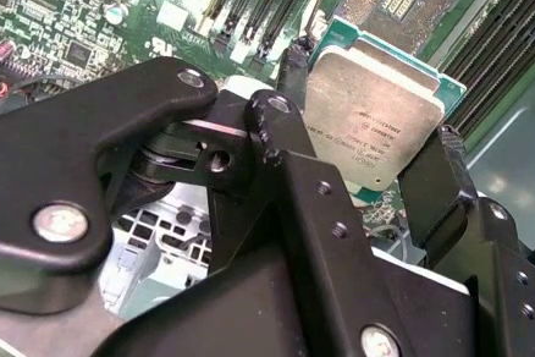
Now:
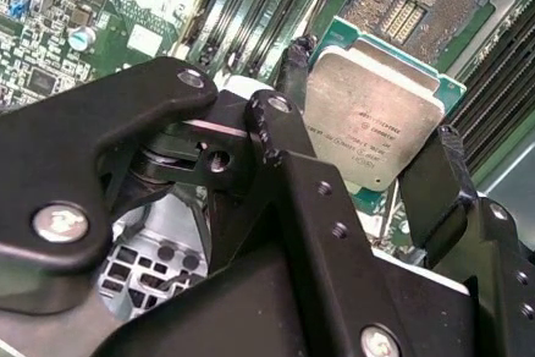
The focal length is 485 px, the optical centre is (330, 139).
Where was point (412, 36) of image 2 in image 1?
[410, 12]
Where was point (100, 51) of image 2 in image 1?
[132, 26]
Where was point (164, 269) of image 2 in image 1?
[182, 231]
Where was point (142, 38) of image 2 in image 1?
[170, 13]
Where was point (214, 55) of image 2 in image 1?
[234, 29]
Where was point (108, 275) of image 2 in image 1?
[132, 235]
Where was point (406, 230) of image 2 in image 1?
hidden
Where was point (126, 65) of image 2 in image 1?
[154, 38]
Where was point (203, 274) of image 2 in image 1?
hidden
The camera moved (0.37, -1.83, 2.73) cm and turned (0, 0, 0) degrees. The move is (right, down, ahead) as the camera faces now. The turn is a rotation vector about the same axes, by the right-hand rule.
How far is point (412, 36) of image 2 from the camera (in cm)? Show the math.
In image 1: (410, 12)
Lens distortion: small
Without the rotation = (410, 12) rotated by (0, 0, 0) degrees = (410, 12)
Disparity in y = 12 - 36 = -24 px
Pixels from centre = 12 - 139 = -127 px
Depth = (focal length * move down - pixels from centre * move ahead) / disparity = (485 * (-1.83) - (-127) * 2.73) / (-24) = (-887.55 - (-346.71)) / (-24) = -540.84 / (-24) = 22.5 cm
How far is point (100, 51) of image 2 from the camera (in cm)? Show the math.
In image 1: (132, 26)
Lens distortion: small
Without the rotation = (132, 26) rotated by (0, 0, 0) degrees = (132, 26)
Disparity in x = 132 - 100 = 32 px
Pixels from centre = 132 - 330 = -198 px
Depth = (focal length * move right - pixels from centre * move ahead) / disparity = (485 * 0.37 - (-198) * 2.73) / 32 = (179.45 - (-540.54)) / 32 = 719.99 / 32 = 22.5 cm
